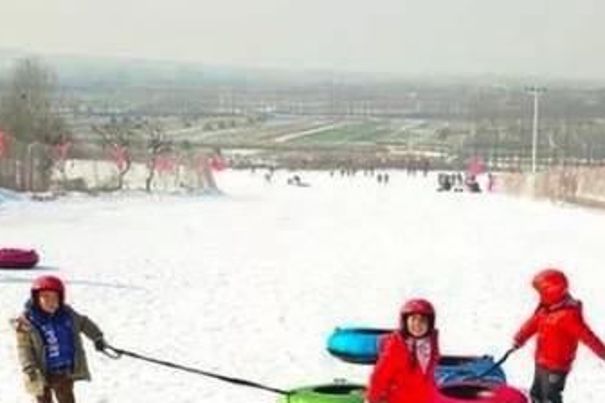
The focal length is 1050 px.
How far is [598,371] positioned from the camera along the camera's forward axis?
14.0 meters

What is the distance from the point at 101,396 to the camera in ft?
38.5

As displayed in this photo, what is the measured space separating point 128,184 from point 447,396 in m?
69.8

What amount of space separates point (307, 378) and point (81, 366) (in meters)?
4.11

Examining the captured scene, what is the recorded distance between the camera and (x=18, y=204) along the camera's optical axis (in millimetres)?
47877

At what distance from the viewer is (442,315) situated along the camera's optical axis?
18534 millimetres

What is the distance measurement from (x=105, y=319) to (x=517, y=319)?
7035mm

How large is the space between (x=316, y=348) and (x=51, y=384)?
622 cm

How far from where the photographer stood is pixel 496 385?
34.1 feet

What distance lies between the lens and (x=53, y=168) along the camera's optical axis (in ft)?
219

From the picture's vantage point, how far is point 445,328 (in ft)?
56.6

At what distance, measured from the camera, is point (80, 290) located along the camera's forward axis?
2049cm

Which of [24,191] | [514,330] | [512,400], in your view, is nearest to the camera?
[512,400]

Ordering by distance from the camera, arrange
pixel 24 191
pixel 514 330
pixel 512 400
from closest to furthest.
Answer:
1. pixel 512 400
2. pixel 514 330
3. pixel 24 191

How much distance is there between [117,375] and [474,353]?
5.21 m

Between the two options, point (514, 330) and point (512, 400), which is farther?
point (514, 330)

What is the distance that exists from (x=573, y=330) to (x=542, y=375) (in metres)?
0.54

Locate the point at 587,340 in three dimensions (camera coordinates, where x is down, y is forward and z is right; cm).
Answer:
(128, 938, 262)

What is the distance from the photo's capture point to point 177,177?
79878 millimetres

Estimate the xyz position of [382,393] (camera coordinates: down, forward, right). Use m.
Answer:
(1.55, 8.39, 0.64)

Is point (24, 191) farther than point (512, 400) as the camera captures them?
Yes

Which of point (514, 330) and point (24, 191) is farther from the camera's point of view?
point (24, 191)

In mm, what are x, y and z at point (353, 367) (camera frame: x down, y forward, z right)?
(2201, 13762, 673)
